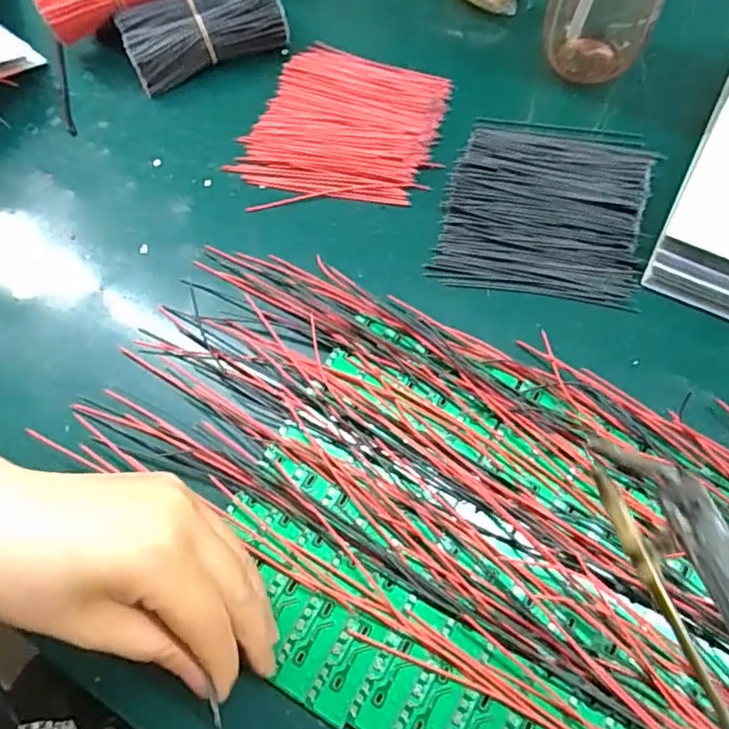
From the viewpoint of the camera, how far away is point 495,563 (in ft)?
0.91

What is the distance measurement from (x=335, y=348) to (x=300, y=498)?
0.09m

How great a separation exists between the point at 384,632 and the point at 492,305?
193 mm

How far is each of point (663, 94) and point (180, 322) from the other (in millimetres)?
389

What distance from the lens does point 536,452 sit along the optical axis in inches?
11.75

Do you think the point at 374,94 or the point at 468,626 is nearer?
the point at 468,626

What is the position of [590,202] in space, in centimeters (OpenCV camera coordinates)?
(14.4, -10.3, 36.1)

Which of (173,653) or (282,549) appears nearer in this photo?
(173,653)

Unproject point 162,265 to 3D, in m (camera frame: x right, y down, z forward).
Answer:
(-0.131, -0.064, 0.369)

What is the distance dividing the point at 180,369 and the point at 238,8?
28.3 cm

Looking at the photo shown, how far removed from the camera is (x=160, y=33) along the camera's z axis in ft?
1.39

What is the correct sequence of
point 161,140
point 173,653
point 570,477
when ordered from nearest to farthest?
1. point 173,653
2. point 570,477
3. point 161,140

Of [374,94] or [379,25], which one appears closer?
[374,94]

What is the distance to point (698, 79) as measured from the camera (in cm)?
42.5

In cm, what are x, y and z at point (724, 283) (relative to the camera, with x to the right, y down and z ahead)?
(20.2, -4.6, 32.0)

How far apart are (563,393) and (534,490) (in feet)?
0.18

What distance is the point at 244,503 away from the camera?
0.29 metres

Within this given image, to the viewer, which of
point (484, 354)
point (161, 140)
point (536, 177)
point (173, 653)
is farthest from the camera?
point (161, 140)

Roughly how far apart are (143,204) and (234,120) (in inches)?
3.69

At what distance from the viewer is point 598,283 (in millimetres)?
344

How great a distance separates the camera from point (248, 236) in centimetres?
37.0

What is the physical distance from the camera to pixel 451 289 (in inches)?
13.93

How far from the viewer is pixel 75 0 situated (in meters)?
0.41
